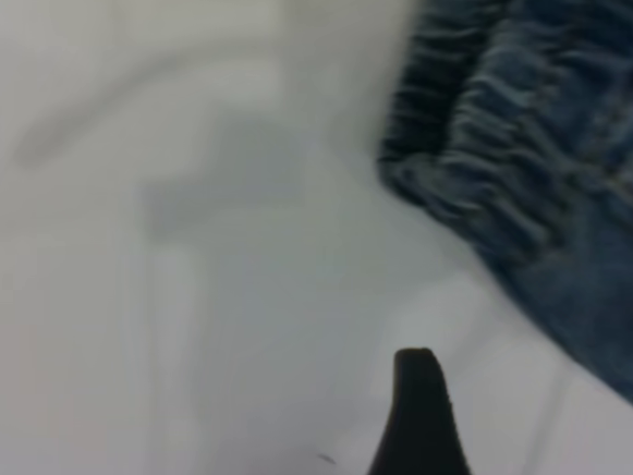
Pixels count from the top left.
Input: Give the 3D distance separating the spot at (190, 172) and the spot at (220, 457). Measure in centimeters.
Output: Just about 8.7 cm.
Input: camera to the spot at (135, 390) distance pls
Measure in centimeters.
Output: 19.8 cm from the camera.
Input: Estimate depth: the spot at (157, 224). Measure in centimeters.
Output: It's roughly 18.7 cm from the lens.
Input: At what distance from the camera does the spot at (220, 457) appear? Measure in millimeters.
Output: Around 204 mm.
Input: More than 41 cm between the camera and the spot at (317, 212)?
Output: No.
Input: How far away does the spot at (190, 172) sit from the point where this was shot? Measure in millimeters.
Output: Estimated at 184 mm.
